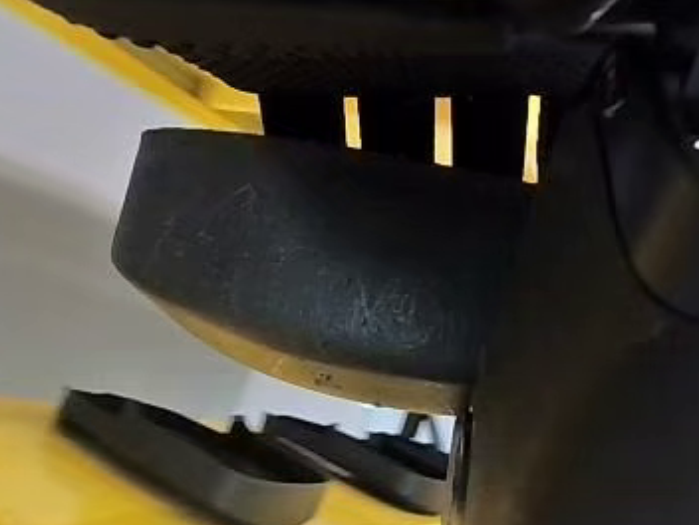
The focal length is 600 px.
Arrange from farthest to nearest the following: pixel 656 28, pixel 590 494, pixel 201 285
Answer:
pixel 201 285, pixel 590 494, pixel 656 28

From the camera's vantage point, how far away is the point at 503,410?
8.5 centimetres

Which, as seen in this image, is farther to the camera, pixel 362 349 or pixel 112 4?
pixel 362 349

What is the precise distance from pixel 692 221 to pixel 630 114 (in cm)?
1.4

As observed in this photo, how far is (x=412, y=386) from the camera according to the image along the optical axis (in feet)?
0.31

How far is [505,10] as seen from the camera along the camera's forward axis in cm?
5.4

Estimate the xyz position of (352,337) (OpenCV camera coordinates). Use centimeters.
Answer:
(0.1, 1.1, 9.2)

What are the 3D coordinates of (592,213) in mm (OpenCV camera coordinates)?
(28, -5, 65)

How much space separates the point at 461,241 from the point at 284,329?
0.03 m

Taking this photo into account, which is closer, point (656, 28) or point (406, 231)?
point (656, 28)

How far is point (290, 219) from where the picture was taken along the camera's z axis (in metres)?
0.10

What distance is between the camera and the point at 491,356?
86 mm

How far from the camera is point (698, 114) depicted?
58mm

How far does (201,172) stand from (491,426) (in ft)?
0.20

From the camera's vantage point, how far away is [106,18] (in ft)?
0.22

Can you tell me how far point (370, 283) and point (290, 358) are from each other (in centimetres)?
1.8

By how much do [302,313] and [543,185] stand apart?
1.64 inches

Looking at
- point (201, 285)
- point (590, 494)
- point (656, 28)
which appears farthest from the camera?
point (201, 285)

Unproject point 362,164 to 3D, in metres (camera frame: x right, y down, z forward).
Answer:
(0.002, -0.015, 0.093)

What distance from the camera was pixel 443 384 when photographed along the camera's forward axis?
0.09 meters

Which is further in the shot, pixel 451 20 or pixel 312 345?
pixel 312 345

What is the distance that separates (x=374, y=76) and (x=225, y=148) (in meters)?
0.03

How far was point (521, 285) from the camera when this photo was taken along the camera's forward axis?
78 mm
